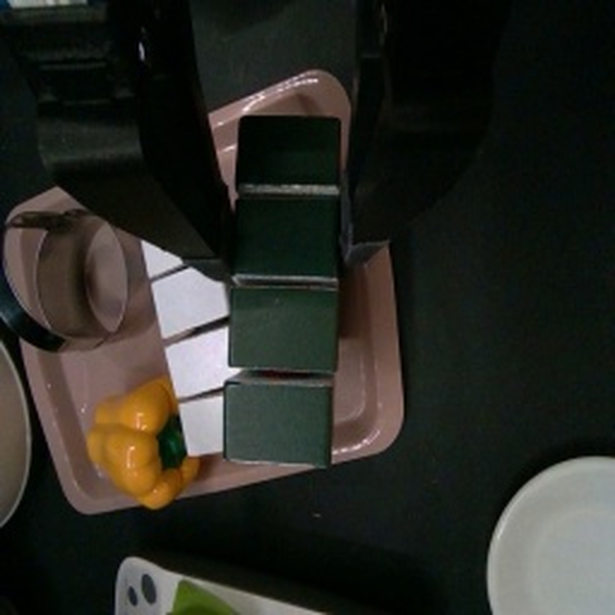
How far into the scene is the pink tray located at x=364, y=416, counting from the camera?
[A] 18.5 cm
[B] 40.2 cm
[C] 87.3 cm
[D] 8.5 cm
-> A
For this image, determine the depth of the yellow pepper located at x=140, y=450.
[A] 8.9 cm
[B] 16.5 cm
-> B
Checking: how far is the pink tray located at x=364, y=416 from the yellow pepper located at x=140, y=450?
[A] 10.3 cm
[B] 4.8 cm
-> A
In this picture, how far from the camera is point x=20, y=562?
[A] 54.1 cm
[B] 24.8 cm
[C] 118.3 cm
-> B
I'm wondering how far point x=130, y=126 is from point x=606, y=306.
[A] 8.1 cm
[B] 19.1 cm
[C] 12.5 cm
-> B
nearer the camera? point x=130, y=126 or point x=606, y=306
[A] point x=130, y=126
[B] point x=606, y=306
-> A
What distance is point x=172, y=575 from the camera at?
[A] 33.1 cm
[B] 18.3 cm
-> B
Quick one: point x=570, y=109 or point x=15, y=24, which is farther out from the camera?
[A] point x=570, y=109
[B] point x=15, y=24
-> A
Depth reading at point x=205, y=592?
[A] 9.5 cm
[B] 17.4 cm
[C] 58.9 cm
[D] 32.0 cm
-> B
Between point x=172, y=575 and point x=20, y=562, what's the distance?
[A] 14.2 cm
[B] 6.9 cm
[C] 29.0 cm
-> A
